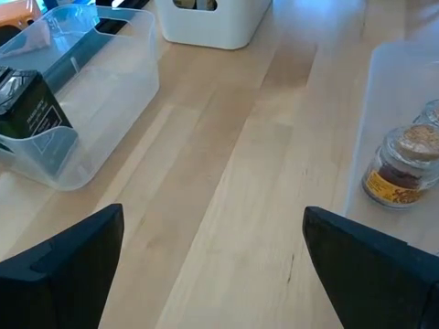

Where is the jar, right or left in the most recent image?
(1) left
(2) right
2

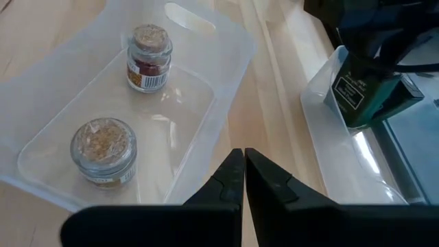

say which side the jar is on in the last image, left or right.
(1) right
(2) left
2

